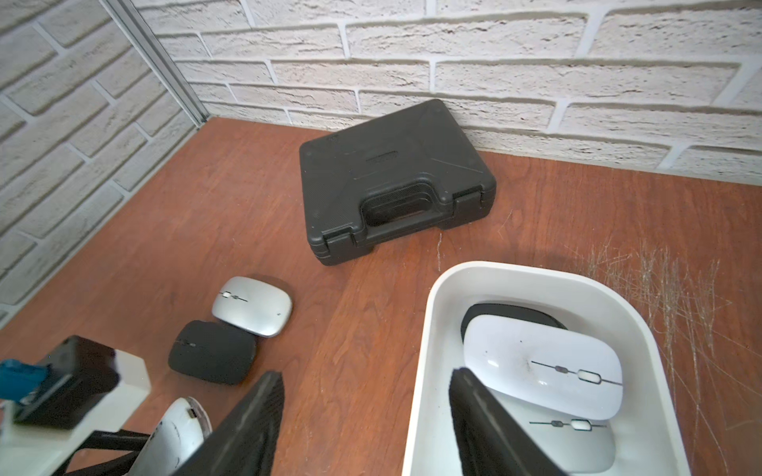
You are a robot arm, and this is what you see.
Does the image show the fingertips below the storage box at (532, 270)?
Yes.

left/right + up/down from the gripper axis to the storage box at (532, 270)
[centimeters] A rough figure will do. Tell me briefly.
Move 15 cm to the right and 5 cm down.

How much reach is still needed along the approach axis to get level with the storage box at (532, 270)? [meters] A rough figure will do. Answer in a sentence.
Along the gripper's pointing direction, the storage box at (532, 270) lies ahead of the fingertips by 0.14 m.

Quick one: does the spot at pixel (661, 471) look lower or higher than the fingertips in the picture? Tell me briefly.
In the picture, the spot at pixel (661, 471) appears lower than the fingertips.

